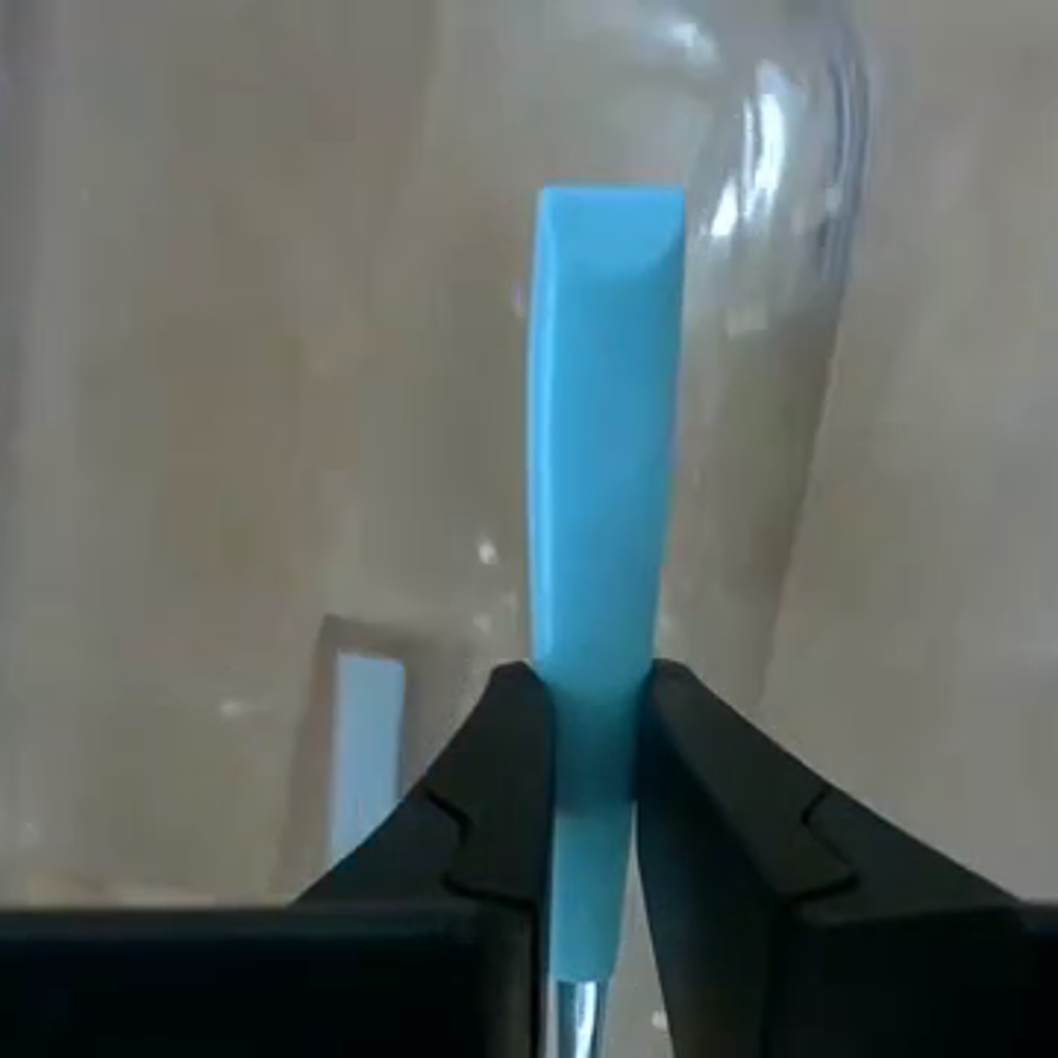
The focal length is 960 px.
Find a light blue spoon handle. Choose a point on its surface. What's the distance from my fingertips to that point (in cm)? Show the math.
Where the fingertips would meet: at (593, 704), depth ≈ 11.0 cm
Light blue spoon handle: at (609, 230), depth ≈ 9.1 cm
Forward = object depth - fingertip depth = 9.1 - 11.0 = -1.9 cm
Right of the fingertips ≈ 0.0 cm
Down from the fingertips ≈ -4.9 cm
Distance = sqrt(forward^2 + right^2 + down^2) = sqrt((-1.9)^2 + 0.0^2 + (-4.9)^2) = 5.3 cm
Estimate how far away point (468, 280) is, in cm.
12.1
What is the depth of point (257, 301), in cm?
12.2
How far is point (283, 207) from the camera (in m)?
0.118
